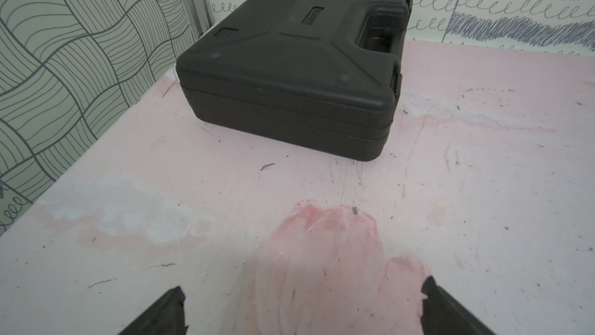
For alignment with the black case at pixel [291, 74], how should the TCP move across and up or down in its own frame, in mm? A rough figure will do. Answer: 10 to the left; 60 up
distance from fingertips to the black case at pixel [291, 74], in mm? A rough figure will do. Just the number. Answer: 146
